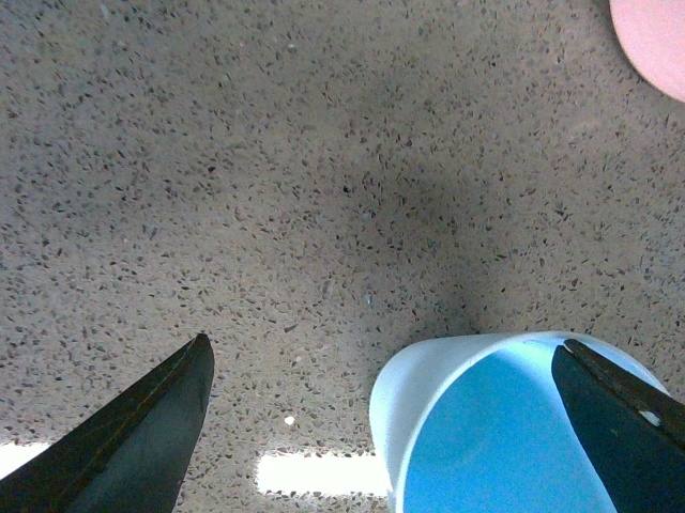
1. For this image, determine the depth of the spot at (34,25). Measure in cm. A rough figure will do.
roughly 15 cm
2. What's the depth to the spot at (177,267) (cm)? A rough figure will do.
roughly 16 cm
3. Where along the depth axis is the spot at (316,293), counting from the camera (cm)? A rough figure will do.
roughly 17 cm
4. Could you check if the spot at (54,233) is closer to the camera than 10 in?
yes
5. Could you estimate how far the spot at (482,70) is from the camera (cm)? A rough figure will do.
roughly 18 cm
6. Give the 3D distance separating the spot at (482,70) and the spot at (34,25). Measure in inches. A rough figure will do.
roughly 7 in
